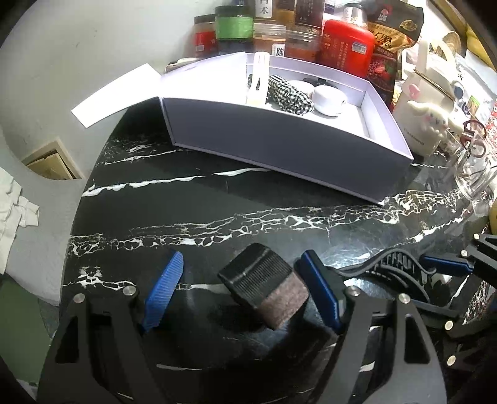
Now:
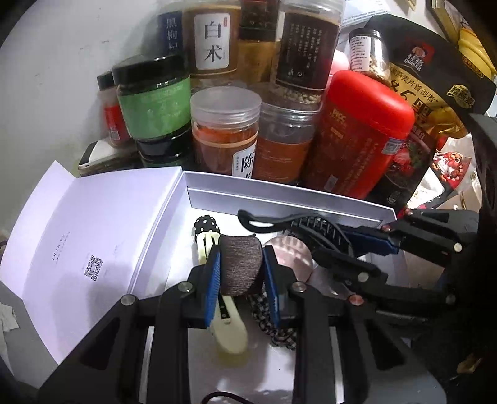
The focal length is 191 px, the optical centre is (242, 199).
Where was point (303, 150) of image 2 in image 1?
[311, 55]
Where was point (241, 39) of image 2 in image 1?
[278, 7]
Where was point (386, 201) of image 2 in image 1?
hidden
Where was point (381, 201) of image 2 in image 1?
hidden
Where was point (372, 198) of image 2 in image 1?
hidden
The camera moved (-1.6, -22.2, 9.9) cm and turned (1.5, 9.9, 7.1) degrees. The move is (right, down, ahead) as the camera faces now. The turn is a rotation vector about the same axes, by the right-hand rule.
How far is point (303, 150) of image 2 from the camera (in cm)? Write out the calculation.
In image 1: (311, 55)
Lens distortion: too large to triangulate
Depth by eye ≈ 19.0 cm
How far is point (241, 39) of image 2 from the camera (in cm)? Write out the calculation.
In image 1: (278, 7)
Lens distortion: too large to triangulate
Depth by eye ≈ 16.0 cm
